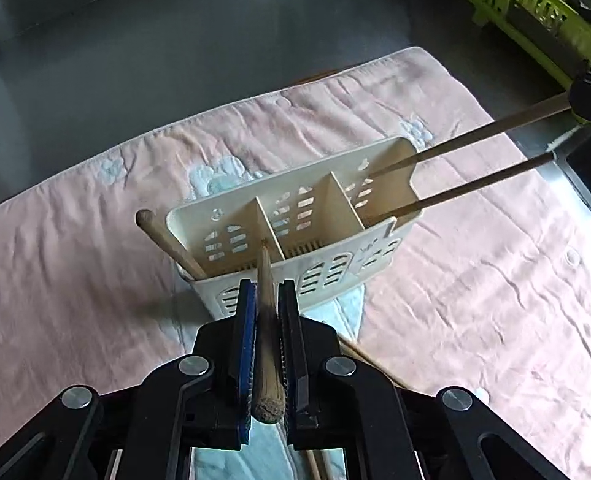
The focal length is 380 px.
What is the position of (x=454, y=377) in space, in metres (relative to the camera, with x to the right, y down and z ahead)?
(0.161, 0.142, 0.344)

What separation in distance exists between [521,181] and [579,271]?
0.493 feet

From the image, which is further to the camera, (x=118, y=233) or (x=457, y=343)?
(x=118, y=233)

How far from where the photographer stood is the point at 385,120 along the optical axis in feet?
1.583

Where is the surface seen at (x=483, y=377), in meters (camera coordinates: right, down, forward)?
(0.196, 0.148, 0.344)

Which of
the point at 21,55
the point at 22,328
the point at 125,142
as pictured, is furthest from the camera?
the point at 21,55

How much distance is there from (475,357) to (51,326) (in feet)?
1.459

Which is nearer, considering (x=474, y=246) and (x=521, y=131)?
(x=474, y=246)

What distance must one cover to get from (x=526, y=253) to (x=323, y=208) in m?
0.280

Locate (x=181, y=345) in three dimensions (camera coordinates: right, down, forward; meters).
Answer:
(-0.108, 0.104, 0.346)

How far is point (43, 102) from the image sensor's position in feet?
1.615

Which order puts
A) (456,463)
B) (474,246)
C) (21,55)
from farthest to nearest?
(21,55), (474,246), (456,463)

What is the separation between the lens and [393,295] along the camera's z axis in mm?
380

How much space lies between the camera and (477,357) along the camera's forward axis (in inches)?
13.87

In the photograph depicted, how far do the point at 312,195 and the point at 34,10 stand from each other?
0.805m

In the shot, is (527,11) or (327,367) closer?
(327,367)

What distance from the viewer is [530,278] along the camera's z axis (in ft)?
1.282

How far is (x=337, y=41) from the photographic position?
576 mm

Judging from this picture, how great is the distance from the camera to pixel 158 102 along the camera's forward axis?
1.614 ft

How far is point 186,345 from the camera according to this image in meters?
0.346

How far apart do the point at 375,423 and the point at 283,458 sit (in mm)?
294

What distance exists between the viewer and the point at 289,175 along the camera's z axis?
0.270 meters

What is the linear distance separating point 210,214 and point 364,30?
20.54 inches
